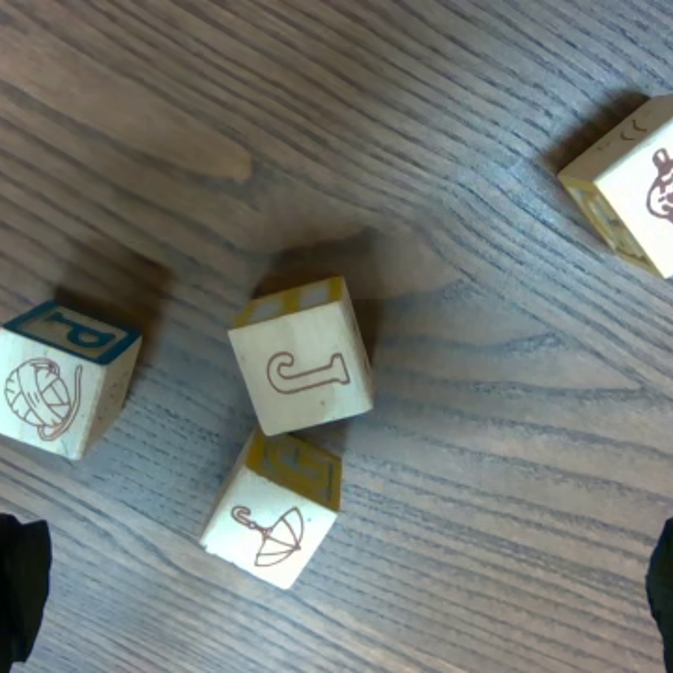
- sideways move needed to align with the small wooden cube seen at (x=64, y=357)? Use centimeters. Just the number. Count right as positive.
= -6.7
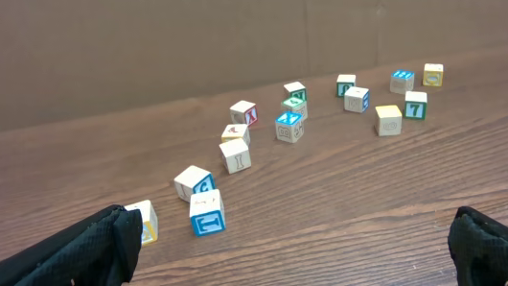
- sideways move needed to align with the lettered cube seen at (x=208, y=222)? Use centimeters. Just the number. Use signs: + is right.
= -7.3
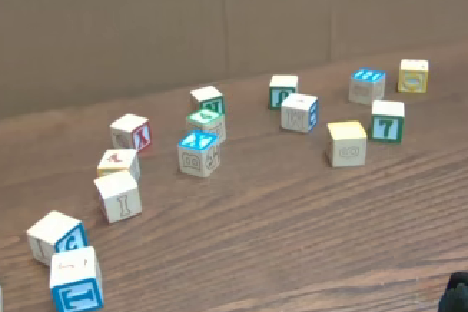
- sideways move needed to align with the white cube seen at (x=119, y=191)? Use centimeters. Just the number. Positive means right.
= -5.7
